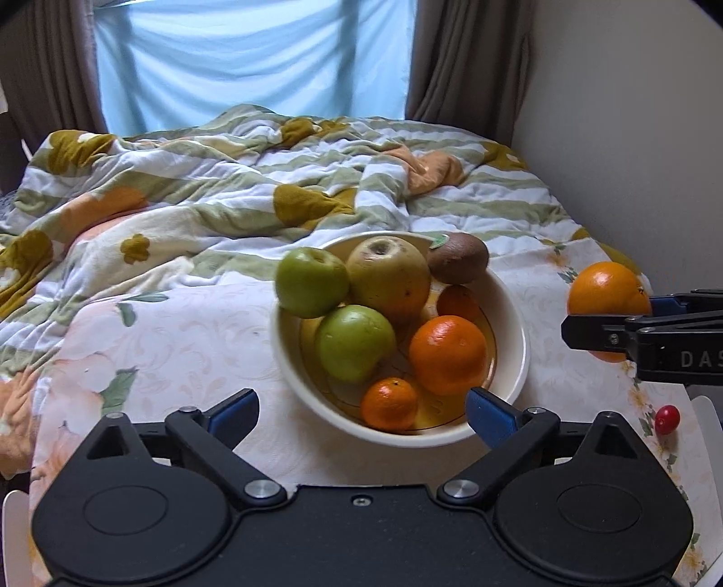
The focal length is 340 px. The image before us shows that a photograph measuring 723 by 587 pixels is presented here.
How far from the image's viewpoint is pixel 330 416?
0.611 ft

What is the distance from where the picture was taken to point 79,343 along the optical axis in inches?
9.02

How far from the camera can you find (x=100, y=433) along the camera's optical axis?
71 millimetres

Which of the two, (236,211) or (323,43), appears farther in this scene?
(323,43)

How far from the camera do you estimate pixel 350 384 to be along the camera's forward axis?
214 mm

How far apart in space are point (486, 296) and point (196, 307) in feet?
0.815

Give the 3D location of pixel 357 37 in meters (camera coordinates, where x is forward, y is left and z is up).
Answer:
(0.954, 0.019, 1.061)

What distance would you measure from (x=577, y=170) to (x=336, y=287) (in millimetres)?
1007

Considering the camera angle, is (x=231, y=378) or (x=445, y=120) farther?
(x=445, y=120)

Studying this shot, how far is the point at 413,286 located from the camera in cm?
23.1

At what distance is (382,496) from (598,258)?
42.8cm

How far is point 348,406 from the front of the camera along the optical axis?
8.13 inches

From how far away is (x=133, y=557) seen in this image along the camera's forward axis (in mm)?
35

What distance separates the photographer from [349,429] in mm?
183

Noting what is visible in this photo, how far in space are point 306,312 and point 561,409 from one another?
0.213 metres

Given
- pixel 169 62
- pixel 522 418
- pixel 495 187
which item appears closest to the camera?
pixel 522 418

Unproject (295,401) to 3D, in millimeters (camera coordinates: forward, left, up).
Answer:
(224, 46, -58)
